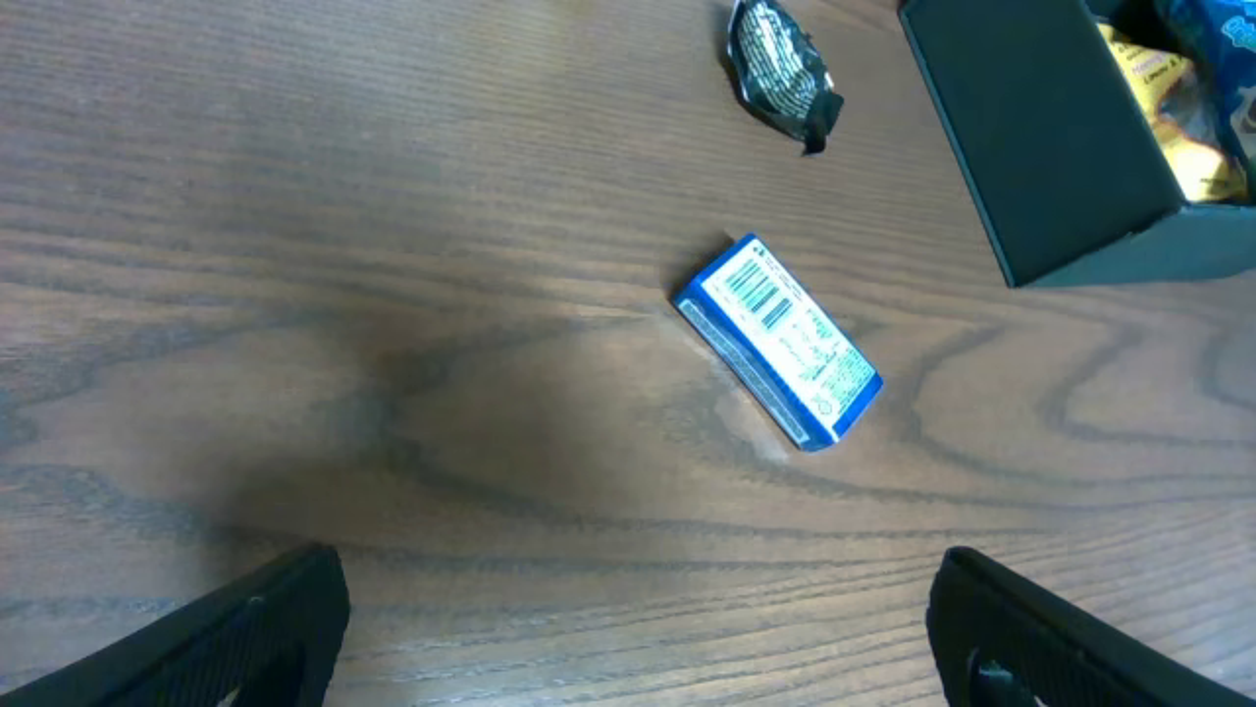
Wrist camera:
Q: Would the small blue box @ (782,344) make it through a 3 inches-wide passage?
A: Yes.
